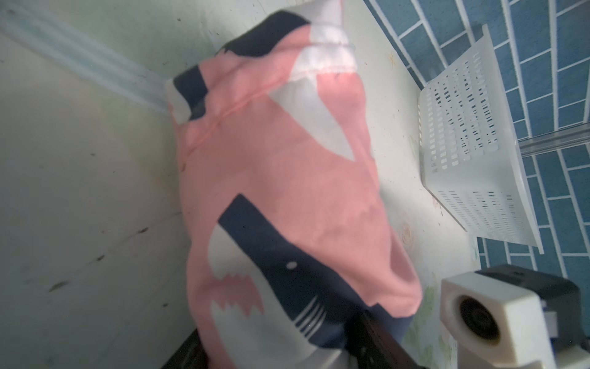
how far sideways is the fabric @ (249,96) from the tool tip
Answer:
0.012 m left, more or less.
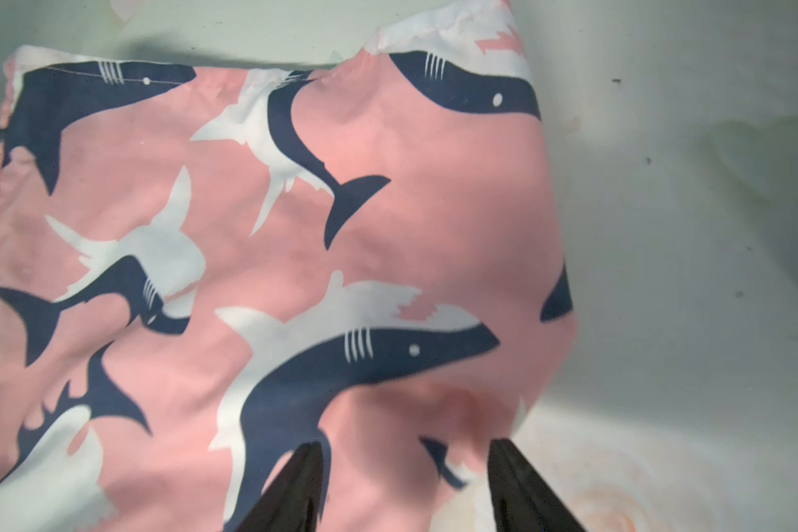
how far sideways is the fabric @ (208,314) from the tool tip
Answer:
0.090 m left, more or less.
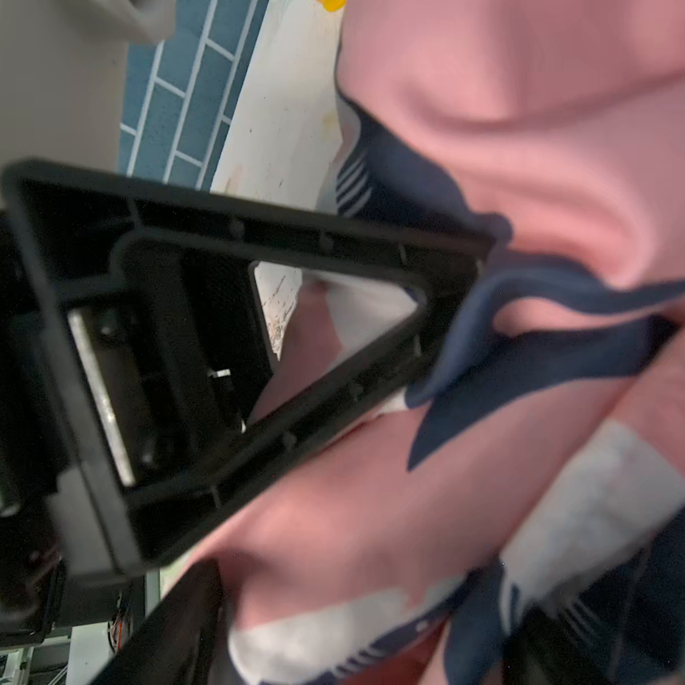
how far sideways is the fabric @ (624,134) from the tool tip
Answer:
0.040 m right, more or less.
